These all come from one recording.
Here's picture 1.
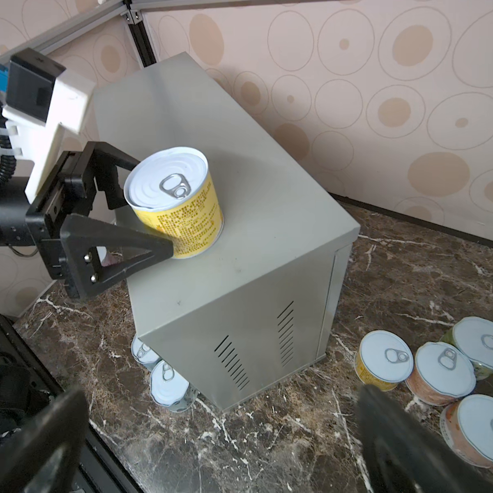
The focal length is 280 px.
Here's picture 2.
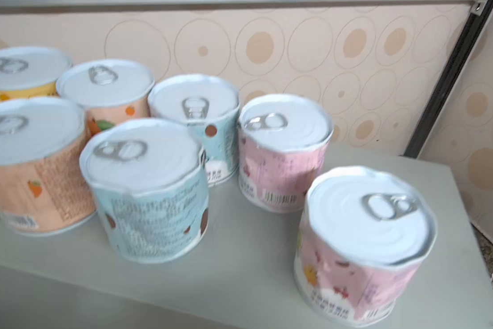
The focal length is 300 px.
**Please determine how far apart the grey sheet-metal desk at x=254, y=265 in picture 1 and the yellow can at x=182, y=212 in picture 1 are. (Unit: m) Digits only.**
0.074

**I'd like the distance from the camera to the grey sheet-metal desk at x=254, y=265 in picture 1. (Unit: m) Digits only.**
0.238

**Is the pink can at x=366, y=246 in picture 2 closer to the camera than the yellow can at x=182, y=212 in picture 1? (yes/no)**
Yes.

